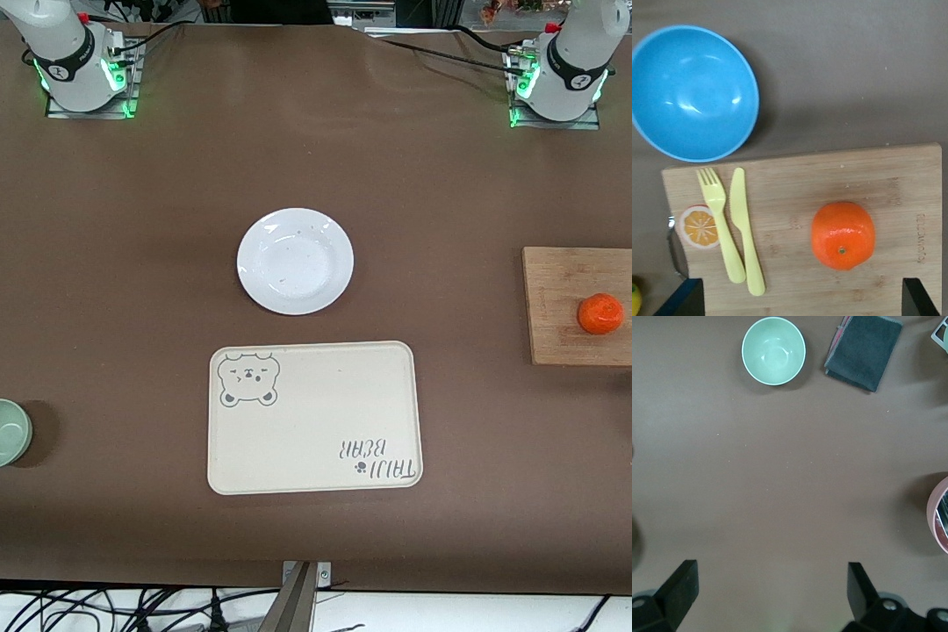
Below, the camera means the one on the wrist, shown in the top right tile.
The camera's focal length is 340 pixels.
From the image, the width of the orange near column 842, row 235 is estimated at 7.1 centimetres.
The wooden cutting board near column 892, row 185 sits 39.6 centimetres from the camera.
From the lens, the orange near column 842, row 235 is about 35.1 centimetres away.
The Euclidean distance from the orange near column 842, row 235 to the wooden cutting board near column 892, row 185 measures 9.0 centimetres.
